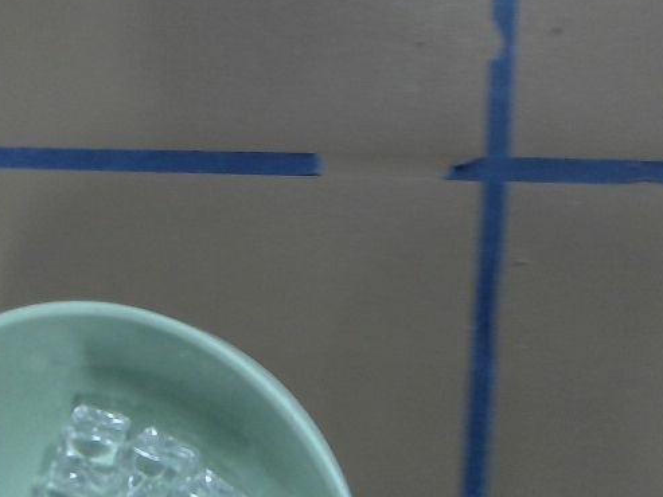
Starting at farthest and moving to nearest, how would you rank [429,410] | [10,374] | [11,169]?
[11,169]
[429,410]
[10,374]

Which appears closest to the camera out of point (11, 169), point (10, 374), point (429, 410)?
point (10, 374)

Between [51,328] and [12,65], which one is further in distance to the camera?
[12,65]

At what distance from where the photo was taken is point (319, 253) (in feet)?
0.859

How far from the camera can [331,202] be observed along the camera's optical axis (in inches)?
10.32

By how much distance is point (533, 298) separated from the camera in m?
0.253

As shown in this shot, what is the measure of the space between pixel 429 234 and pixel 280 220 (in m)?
0.063

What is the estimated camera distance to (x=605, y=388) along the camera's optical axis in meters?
0.250

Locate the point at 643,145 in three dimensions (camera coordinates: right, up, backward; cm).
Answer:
(12.4, 4.1, -25.2)

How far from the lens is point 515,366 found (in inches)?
9.96

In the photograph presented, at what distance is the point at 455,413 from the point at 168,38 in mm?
202

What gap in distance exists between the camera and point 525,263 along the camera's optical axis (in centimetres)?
25.4

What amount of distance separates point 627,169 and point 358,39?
12.2cm

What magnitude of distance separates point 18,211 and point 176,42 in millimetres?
104

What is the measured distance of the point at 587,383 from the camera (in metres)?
0.250

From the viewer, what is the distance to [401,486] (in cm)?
25.4

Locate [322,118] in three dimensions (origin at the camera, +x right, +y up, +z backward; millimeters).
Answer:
(-4, 55, -264)

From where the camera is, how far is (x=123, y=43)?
27.4cm

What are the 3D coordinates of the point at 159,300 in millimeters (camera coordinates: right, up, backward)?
(-74, -22, -267)

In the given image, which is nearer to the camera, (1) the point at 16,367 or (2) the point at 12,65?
(1) the point at 16,367

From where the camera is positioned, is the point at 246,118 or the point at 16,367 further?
the point at 246,118

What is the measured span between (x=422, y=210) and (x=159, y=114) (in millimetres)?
122

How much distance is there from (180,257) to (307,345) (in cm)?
6.7
